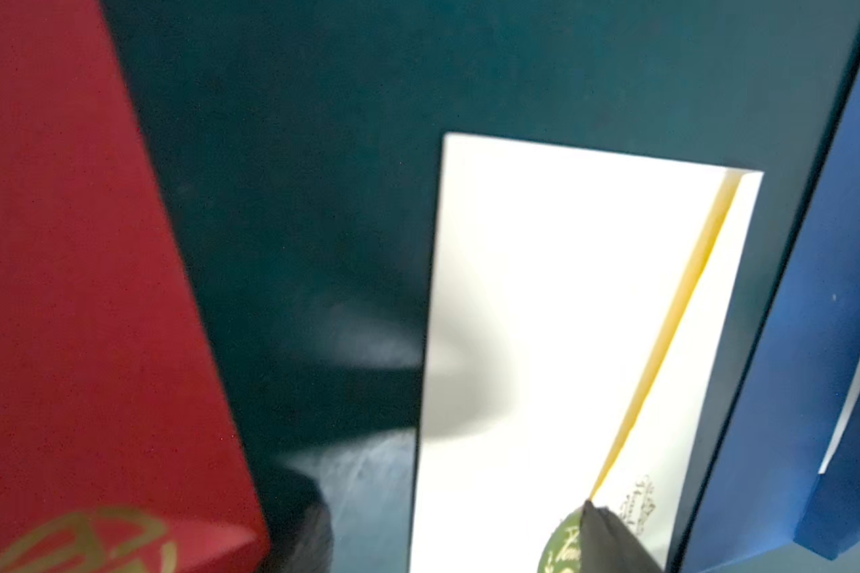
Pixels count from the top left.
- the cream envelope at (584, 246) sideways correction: right: 1.2 in
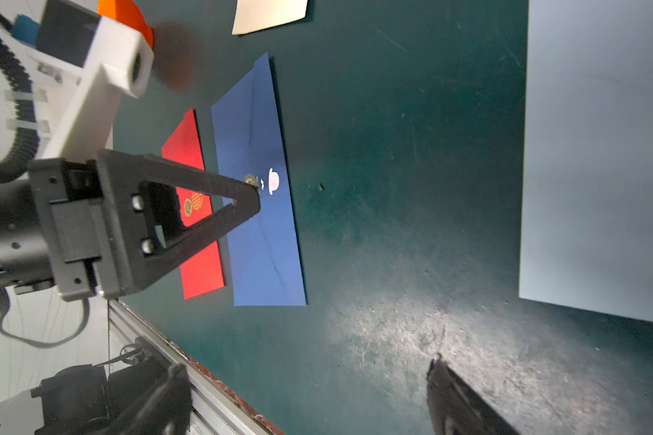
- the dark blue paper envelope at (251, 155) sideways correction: left: 2.2 in
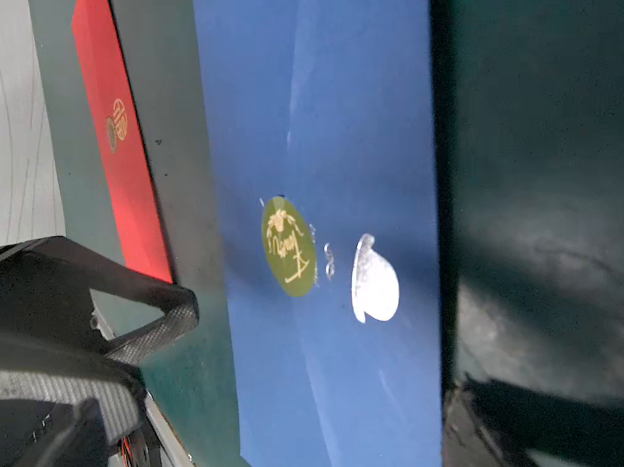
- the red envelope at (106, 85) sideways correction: left: 4.3 in
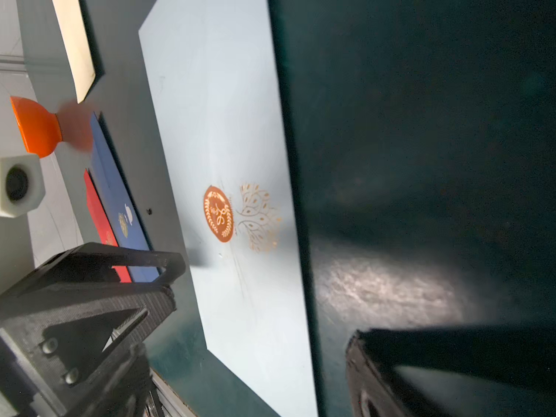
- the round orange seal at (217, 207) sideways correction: left: 0.6 in
